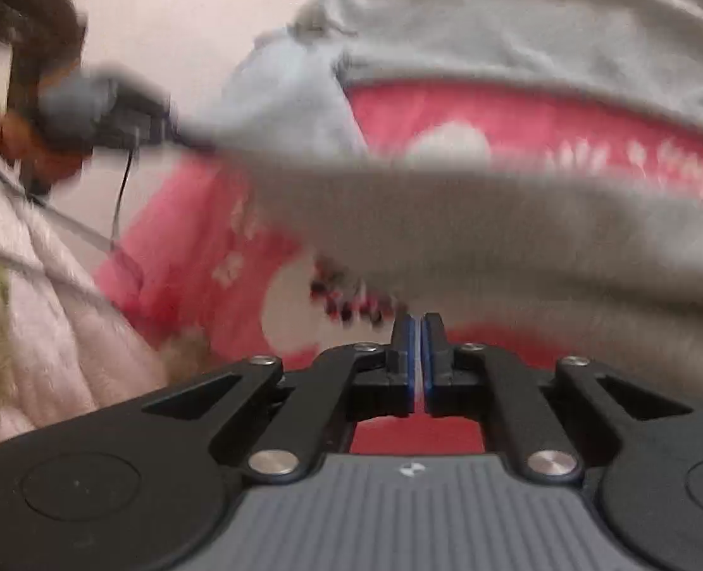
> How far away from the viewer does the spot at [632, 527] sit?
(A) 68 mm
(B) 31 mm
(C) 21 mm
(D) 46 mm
D
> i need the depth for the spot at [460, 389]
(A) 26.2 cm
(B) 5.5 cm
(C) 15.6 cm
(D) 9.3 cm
D
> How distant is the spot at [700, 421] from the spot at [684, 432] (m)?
0.005 m
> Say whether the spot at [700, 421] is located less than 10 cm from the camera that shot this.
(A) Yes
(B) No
A
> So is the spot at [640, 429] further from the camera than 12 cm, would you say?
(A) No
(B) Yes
A
